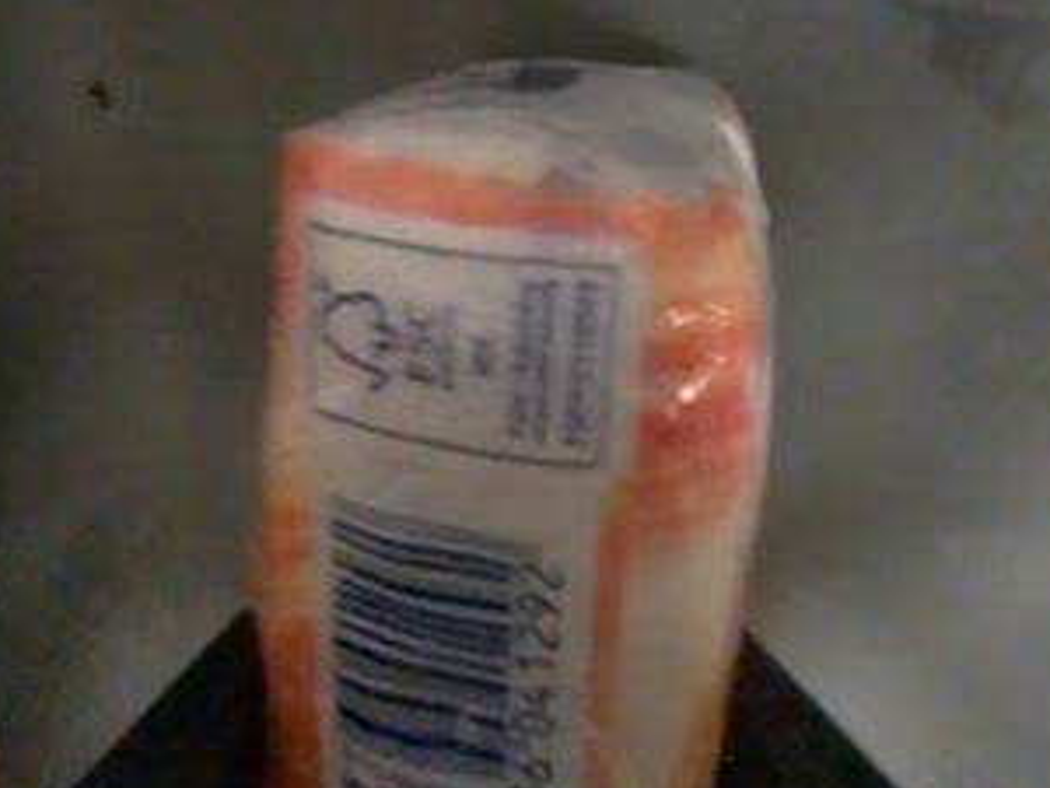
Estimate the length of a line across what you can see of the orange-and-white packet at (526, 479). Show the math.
Actual span ≈ 3.3 cm
Edge pixels: (263, 466), (762, 492)
Span in the image = sqrt((762 - 263)^2 + (492 - 466)^2) = 500 px
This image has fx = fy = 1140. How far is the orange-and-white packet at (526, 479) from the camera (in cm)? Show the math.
Distance from the camera = focal length * actual span / span in the image = 1140 * 3.3 / 500 = 7.5 cm
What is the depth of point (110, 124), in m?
0.118
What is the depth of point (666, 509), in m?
0.070
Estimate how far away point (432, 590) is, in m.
0.072
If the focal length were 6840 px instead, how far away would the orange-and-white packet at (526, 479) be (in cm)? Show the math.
Distance from the camera = focal length * actual span / span in the image = 6840 * 3.3 / 500 = 45.1 cm
